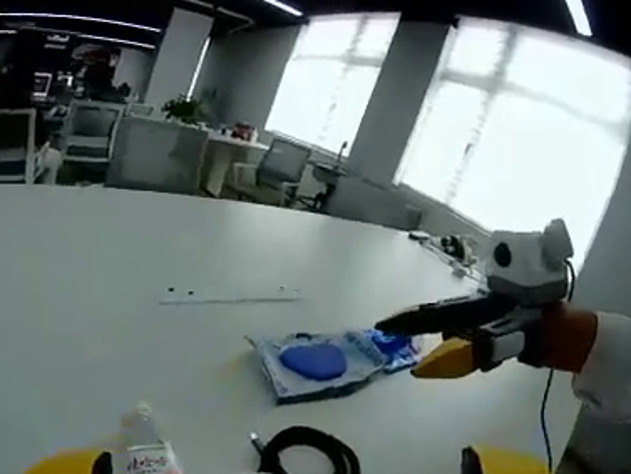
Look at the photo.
Tell me by how much pixel column 492, row 97 is farther from the camera than pixel column 203, row 134. Answer in feet. Answer in a sentence.
The front-to-back separation from pixel column 203, row 134 back to pixel column 492, row 97 is 2.6 feet.

depth from camera for pixel column 25, row 143
Answer in feet. Answer in a sentence.
Measured from the camera, pixel column 25, row 143 is 5.2 feet away.

For this image, determine the depth of pixel column 359, row 30. Answer in feet. Answer in a sentence.
Relative to the camera, pixel column 359, row 30 sits at a depth of 11.8 feet.

Is it more than 7 feet from the camera to pixel column 179, row 29?
yes

Which is closer to where the photo was taken from, pixel column 340, row 330 or pixel column 409, row 42? Answer in a sentence.
Between pixel column 340, row 330 and pixel column 409, row 42, the one that comes first in depth is pixel column 340, row 330.

